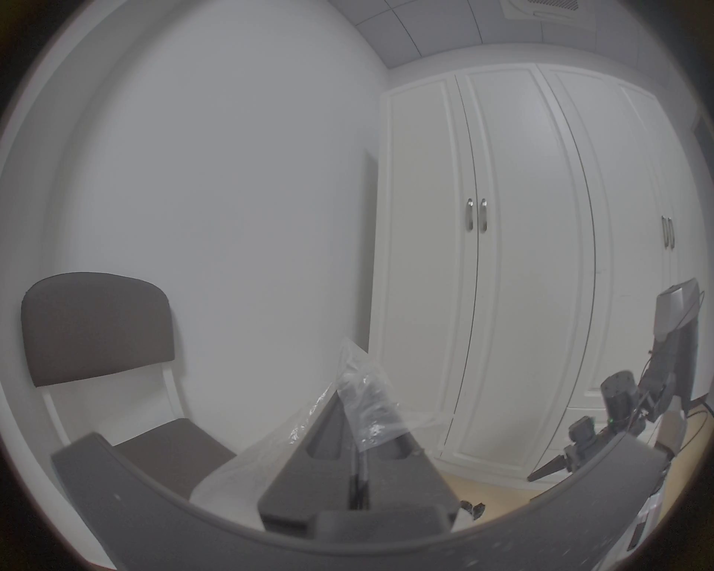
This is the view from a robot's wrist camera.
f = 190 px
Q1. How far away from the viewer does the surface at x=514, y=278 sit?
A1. I'd say 49.4 cm.

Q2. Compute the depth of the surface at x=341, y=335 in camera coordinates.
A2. It's 97.7 cm away.

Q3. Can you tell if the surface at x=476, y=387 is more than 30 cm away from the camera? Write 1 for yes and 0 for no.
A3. 1

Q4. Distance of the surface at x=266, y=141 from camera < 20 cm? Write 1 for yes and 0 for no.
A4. 0

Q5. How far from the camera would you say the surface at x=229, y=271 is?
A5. 51.6 cm, roughly.

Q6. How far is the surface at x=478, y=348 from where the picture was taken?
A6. Estimated at 55.6 cm.

